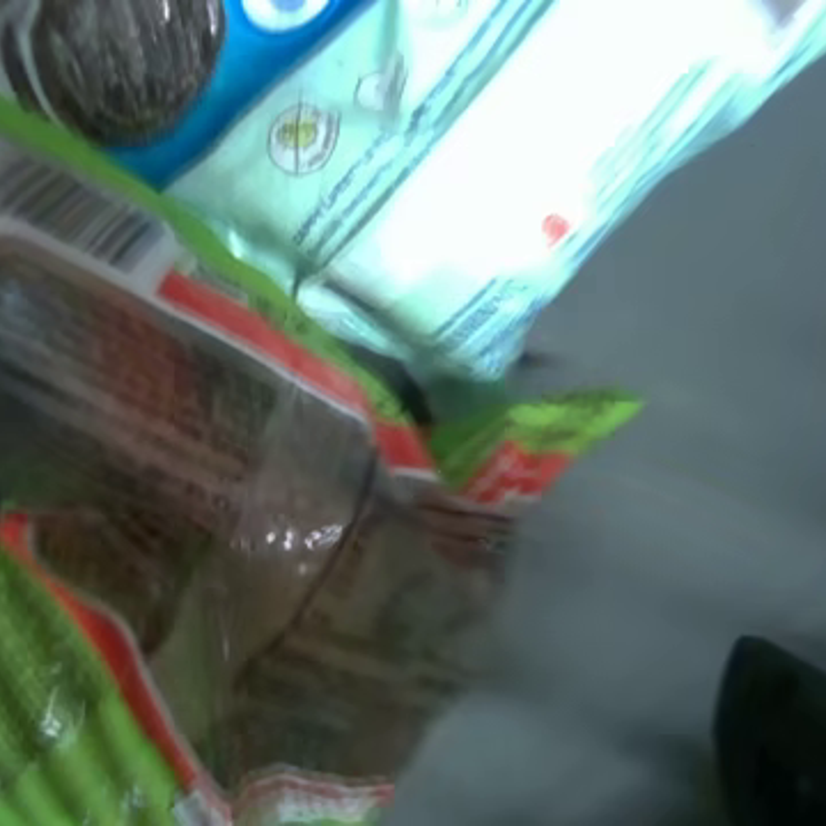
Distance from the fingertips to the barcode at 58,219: 8.4 cm.
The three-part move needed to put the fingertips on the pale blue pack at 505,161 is 3.3 cm to the right, 5.5 cm up and 6.7 cm forward.
